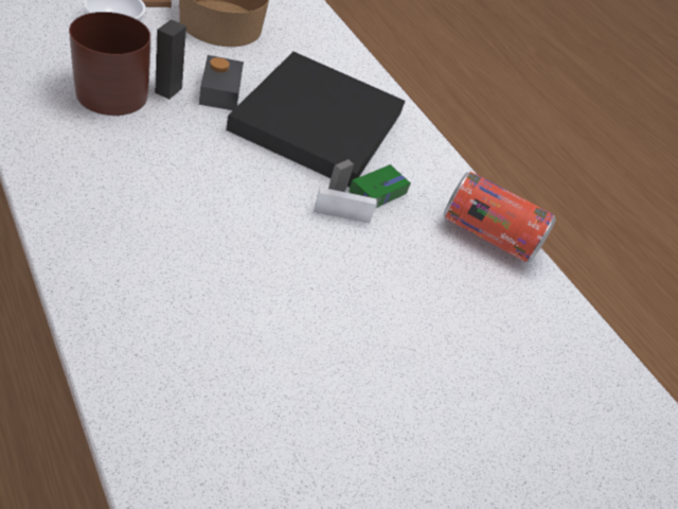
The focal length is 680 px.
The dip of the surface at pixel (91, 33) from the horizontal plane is 89°.
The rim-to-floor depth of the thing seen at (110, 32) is 8.4 cm.
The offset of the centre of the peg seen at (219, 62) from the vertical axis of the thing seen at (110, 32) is 14.2 cm.
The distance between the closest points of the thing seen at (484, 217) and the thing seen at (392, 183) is 5.5 cm.
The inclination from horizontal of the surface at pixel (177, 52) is 90°.
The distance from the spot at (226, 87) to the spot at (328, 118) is 14.1 cm.
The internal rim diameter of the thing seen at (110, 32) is 9.0 cm.
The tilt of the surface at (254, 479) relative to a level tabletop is 0°.
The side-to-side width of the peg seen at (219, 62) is 2.5 cm.
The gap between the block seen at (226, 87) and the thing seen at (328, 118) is 0.9 cm.
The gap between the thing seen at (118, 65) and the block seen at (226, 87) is 6.4 cm.
